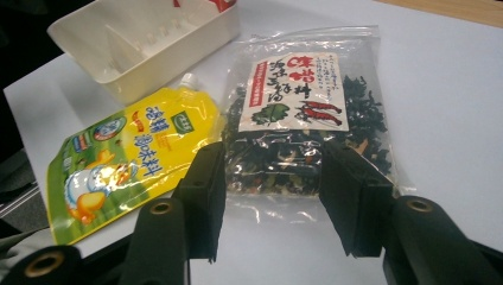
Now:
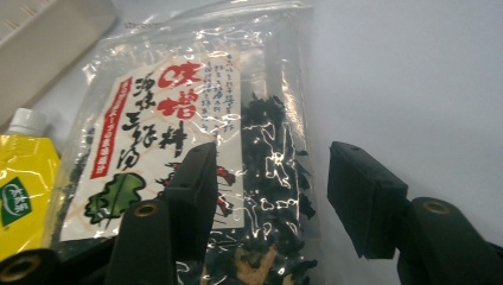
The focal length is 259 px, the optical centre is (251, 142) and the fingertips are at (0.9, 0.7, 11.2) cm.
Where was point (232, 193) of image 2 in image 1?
[340, 117]
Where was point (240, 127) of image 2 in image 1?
[342, 88]
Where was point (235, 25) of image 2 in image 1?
[332, 41]
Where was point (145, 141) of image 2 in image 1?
[285, 90]
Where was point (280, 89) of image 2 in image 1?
[364, 74]
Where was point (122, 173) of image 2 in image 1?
[273, 104]
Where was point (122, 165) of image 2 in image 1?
[272, 100]
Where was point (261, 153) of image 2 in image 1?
[354, 102]
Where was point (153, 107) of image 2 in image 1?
[286, 75]
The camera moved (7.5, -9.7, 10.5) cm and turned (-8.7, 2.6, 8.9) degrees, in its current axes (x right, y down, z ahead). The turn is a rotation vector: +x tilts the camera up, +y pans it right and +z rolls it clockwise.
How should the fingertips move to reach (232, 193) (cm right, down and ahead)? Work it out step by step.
Match in image 1: (340, 117)
Lens distortion: small
Without the rotation = (340, 117) rotated by (8.7, -2.6, -8.9) degrees = (321, 64)
Disparity in y = 64 − 193 = -129 px
Pixels from centre = 64 − 142 = -78 px
Depth = (focal length × move down − pixels from centre × move ahead) ÷ disparity = (259 × (-9.7) − (-78) × 10.5) ÷ (-129) = (-2512.3 − (-819)) ÷ (-129) = -1693.3 ÷ (-129) = 13.1 cm
Right of the camera = (x − centre x) × depth ÷ focal length = (232 − 251) × 13.1 ÷ 259 = -1.0 cm
Down from the camera = (y − centre y) × depth ÷ focal length = (193 − 142) × 13.1 ÷ 259 = 2.6 cm
Offset = (right, down, depth) − fingertips = (-1.0, 2.6, 13.1) − (0.9, 0.7, 11.2) = (-1.9, 1.9, 1.9) cm
If I closed now, would that point be between the fingertips? no
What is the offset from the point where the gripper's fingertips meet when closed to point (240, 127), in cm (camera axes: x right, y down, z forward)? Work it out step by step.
Match in image 1: (342, 88)
Lens distortion: small
Without the rotation = (342, 88) rotated by (8.7, -2.6, -8.9) degrees = (320, 33)
Disparity in y = 33 − 127 = -94 px
Pixels from centre = 33 − 142 = -109 px
Depth = (focal length × move down − pixels from centre × move ahead) ÷ disparity = (259 × (-9.7) − (-109) × 10.5) ÷ (-94) = (-2512.3 − (-1144.5)) ÷ (-94) = -1367.8 ÷ (-94) = 14.6 cm
Right of the camera = (x − centre x) × depth ÷ focal length = (240 − 251) × 14.6 ÷ 259 = -0.6 cm
Down from the camera = (y − centre y) × depth ÷ focal length = (127 − 142) × 14.6 ÷ 259 = -0.8 cm
Offset = (right, down, depth) − fingertips = (-0.6, -0.8, 14.6) − (0.9, 0.7, 11.2) = (-1.5, -1.5, 3.4) cm
If I closed now, would that point be between the fingertips? no
